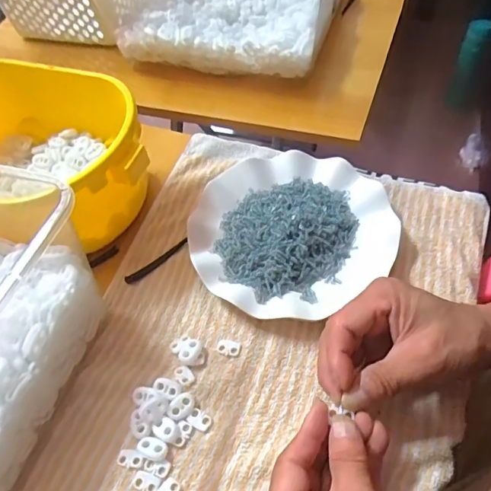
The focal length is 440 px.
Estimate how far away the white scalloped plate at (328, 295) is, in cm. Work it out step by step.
Edge pixels: (186, 235), (401, 235)
True span ≈ 19.9 cm
Apparent span = 401 - 186 = 215 px
Depth = focal length * true span / apparent span = 440 * 19.9 / 215 = 40.7 cm
